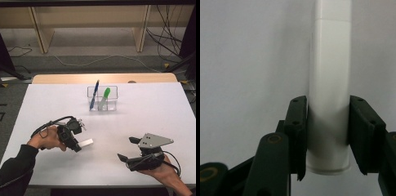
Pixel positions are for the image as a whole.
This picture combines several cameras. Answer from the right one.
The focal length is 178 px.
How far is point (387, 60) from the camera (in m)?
0.136
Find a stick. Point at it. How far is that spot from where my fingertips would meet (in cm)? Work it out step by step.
Where the fingertips would meet: at (326, 109), depth: about 11.4 cm
Stick: at (328, 82), depth: about 7.8 cm
Forward = object depth - fingertip depth = 7.8 - 11.4 = -3.6 cm
Right of the fingertips: about -0.2 cm
Down from the fingertips: about -1.5 cm
Distance = sqrt(forward^2 + right^2 + down^2) = sqrt((-3.6)^2 + (-0.2)^2 + (-1.5)^2) = 3.9 cm
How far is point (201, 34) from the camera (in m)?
0.114
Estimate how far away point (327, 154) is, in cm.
7.7
